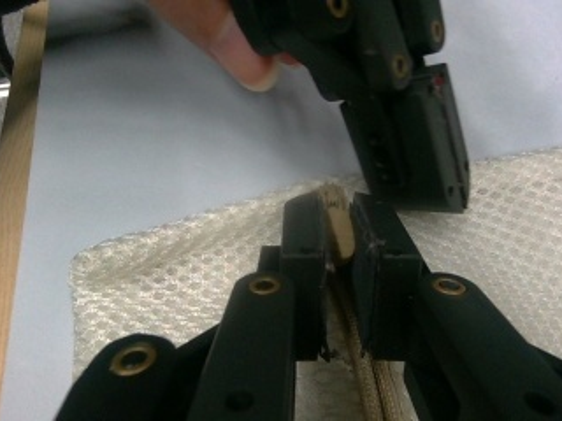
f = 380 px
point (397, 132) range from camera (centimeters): 9
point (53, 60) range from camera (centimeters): 16
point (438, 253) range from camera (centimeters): 11
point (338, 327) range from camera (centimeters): 9
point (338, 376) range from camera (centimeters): 8
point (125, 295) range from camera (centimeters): 11
